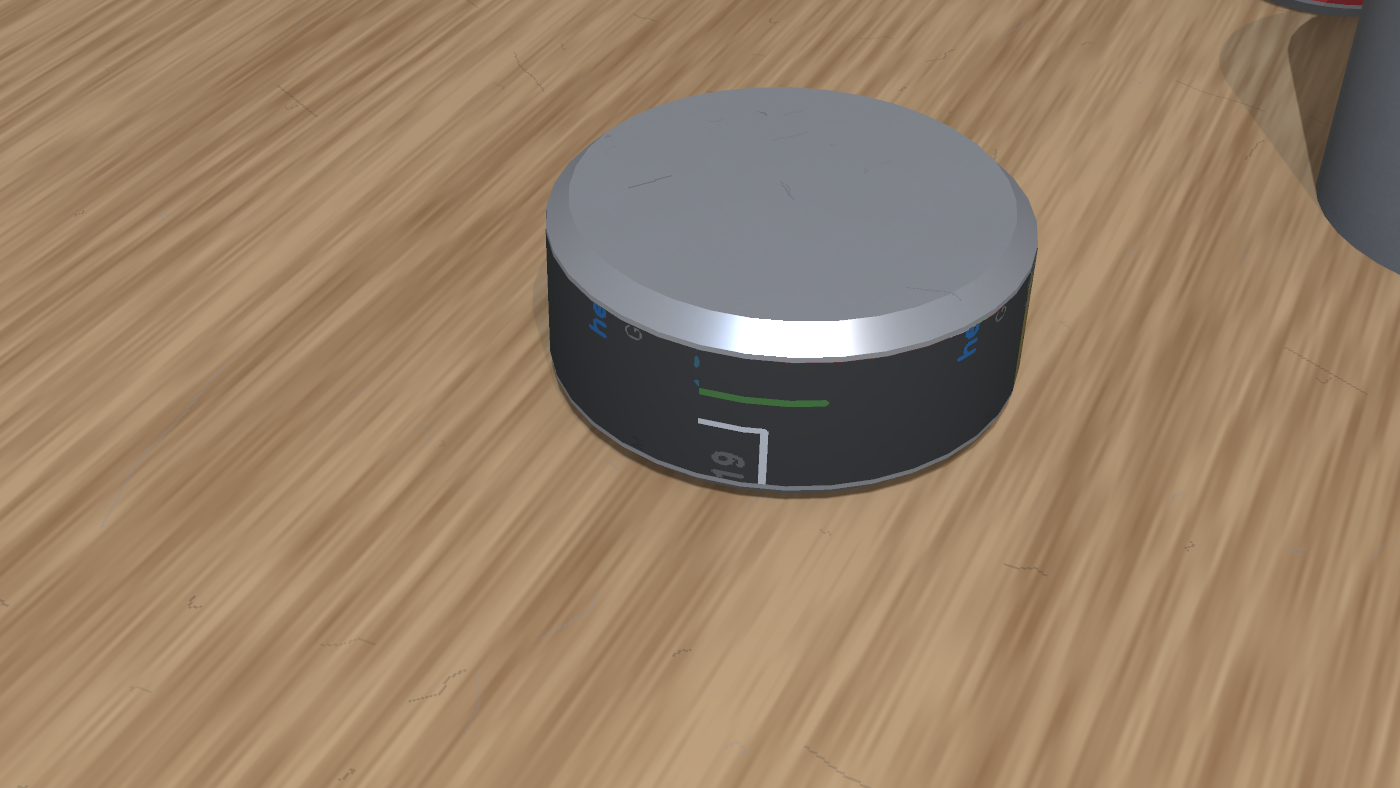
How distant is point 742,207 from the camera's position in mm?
310

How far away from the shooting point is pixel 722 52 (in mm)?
432

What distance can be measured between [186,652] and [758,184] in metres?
0.12

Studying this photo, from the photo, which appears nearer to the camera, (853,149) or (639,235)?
(639,235)

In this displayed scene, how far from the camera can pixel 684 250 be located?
299 millimetres

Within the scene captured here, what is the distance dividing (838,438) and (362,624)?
0.08 m

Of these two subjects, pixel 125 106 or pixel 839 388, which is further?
pixel 125 106

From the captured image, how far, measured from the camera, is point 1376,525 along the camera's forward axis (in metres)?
0.30

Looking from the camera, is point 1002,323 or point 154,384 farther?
point 154,384

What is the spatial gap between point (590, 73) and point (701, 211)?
0.407 ft

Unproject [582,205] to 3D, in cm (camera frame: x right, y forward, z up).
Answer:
(-2.0, 31.0, 3.2)

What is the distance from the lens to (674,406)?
29.5cm

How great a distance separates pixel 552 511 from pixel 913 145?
0.308 feet

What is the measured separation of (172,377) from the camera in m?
0.33

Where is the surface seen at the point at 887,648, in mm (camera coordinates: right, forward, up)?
(28, 277, -39)

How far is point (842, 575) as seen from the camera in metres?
0.29

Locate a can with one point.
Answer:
(788,287)

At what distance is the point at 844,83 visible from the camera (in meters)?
0.42
